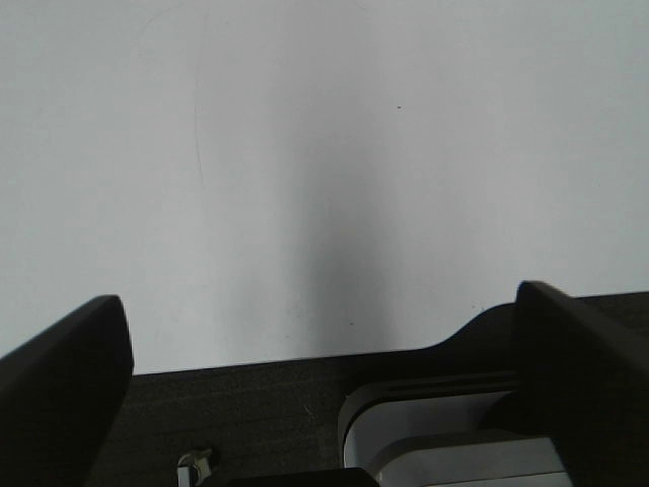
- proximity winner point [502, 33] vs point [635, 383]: point [635, 383]
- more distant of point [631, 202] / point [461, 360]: point [461, 360]
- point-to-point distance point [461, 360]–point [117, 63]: 26 in
